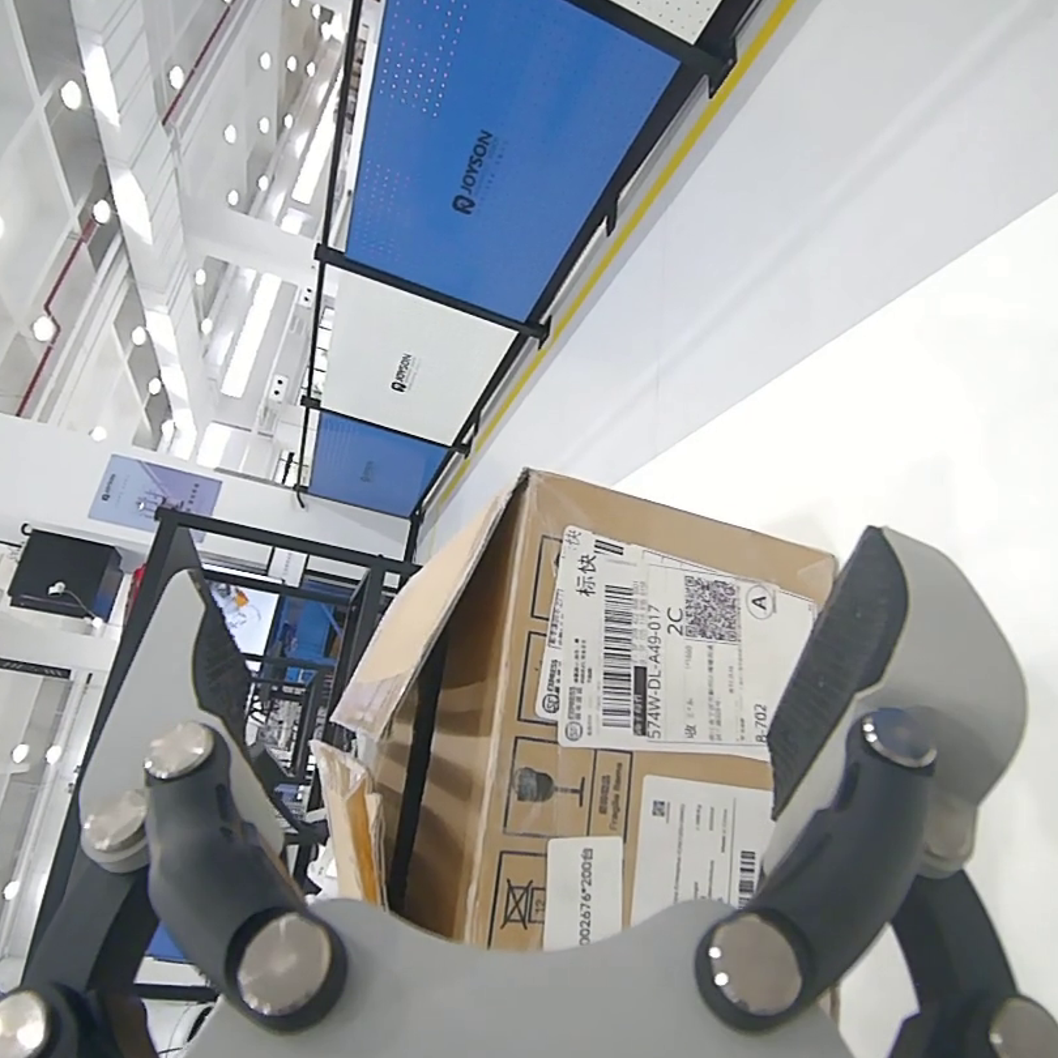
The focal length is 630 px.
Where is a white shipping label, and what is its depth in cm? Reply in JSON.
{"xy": [584, 867], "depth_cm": 22.2}
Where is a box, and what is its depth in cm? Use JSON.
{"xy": [532, 849], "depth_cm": 21.8}
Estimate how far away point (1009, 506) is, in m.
0.234
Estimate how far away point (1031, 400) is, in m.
0.235
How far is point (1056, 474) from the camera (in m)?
0.221
